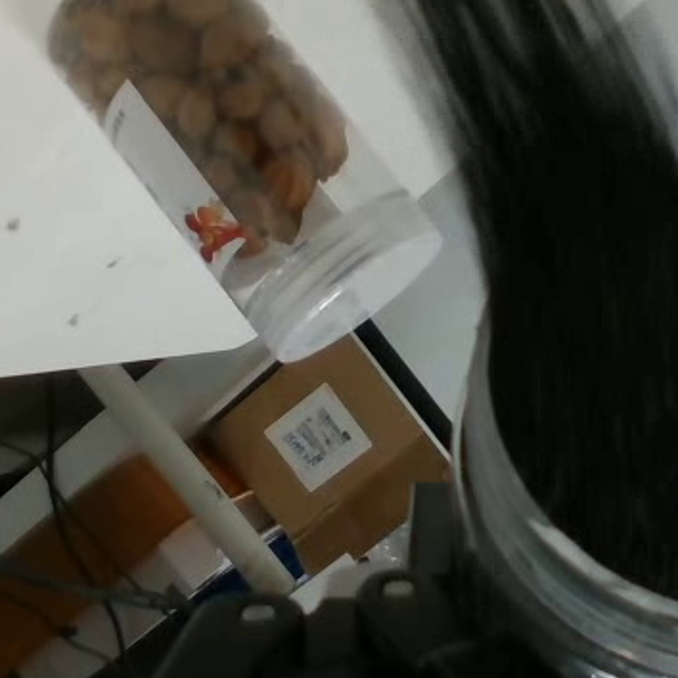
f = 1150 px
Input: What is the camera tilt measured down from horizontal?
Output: 11 deg.
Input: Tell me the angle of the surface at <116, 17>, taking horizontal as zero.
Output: 87 deg.
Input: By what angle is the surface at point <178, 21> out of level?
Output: 85 deg.
